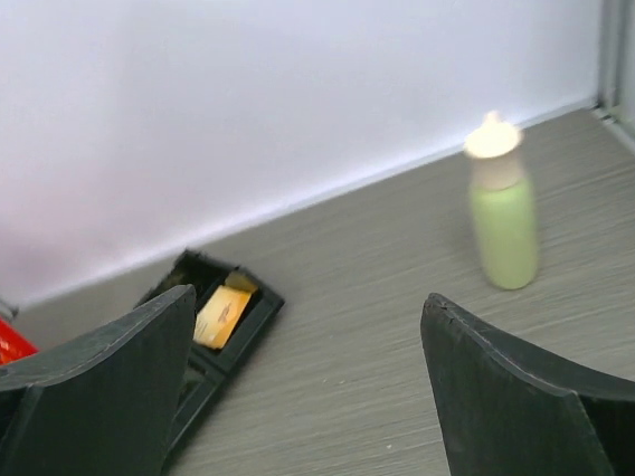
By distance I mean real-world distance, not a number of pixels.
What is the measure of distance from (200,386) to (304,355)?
0.128 meters

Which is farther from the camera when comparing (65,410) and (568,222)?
(568,222)

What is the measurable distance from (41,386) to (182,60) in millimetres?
615

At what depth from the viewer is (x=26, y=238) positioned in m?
0.808

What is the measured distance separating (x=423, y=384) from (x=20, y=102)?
669 millimetres

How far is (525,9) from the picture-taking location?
576 mm

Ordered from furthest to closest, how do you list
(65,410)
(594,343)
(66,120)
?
(66,120) → (594,343) → (65,410)

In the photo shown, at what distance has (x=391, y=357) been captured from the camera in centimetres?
48.8

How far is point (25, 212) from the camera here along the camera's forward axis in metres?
0.767

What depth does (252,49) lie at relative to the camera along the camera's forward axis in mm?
596

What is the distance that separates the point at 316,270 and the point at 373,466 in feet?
0.907

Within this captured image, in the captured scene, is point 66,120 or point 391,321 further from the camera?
point 66,120

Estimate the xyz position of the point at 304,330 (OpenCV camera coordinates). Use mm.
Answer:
(-17, 119, 561)

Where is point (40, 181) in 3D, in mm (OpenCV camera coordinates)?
(-462, -94, 723)

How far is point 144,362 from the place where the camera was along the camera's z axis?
0.105 m

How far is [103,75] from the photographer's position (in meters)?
0.611

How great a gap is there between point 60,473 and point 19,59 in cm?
69.3

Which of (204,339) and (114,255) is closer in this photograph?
(204,339)

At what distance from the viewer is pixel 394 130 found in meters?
0.687

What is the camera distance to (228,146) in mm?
695

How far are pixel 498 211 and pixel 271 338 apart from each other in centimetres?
32.1

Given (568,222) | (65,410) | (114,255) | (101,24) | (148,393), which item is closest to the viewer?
(65,410)

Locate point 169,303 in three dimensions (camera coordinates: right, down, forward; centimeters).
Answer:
(-4.3, 1.9, 12.6)
